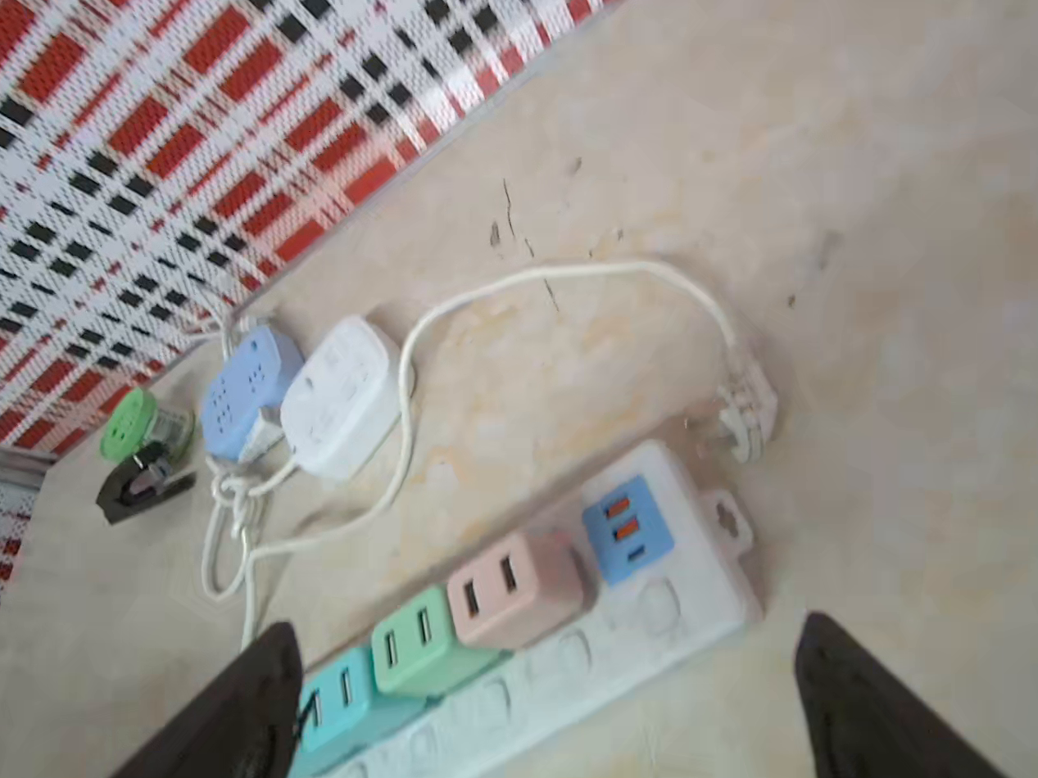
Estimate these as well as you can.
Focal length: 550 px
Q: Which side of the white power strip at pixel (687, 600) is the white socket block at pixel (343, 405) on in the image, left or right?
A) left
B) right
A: A
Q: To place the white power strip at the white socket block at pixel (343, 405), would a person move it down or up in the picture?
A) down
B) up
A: B
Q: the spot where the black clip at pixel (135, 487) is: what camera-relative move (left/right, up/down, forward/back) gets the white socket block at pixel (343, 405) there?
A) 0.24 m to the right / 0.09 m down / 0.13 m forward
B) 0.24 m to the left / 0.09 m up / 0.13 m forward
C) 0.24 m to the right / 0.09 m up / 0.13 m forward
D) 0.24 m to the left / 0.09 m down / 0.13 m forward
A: D
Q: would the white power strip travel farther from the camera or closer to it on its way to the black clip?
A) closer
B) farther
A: B
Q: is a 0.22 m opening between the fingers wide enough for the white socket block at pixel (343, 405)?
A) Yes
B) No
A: A
